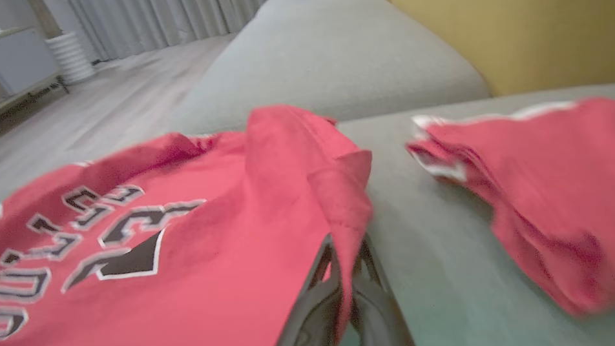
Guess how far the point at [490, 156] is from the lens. 15.4 centimeters or so.
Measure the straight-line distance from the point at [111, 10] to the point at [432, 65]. Around 375.5 centimeters, point to point.
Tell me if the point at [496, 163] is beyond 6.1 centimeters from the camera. Yep.
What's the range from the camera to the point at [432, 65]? 52.7 centimeters or so.
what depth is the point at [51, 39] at Around 275.8 centimeters.
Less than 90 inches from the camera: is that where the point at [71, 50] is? Nope.
